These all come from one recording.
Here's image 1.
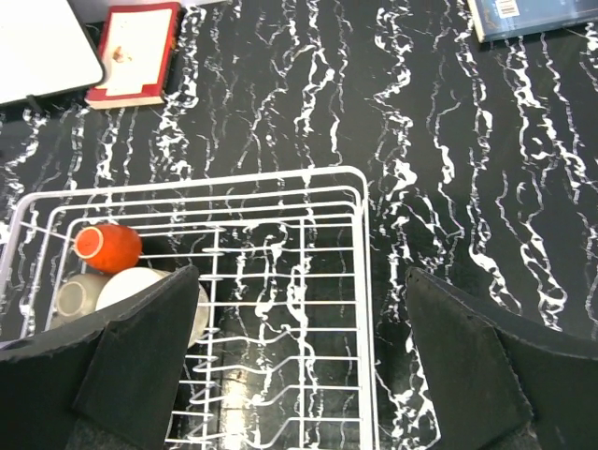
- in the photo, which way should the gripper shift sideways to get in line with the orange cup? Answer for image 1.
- left
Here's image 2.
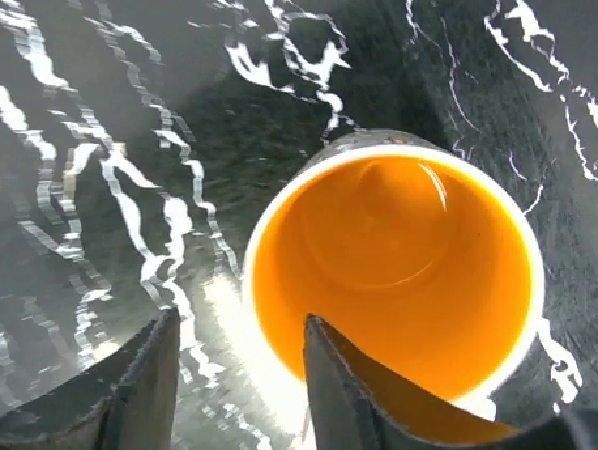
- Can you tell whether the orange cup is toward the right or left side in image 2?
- right
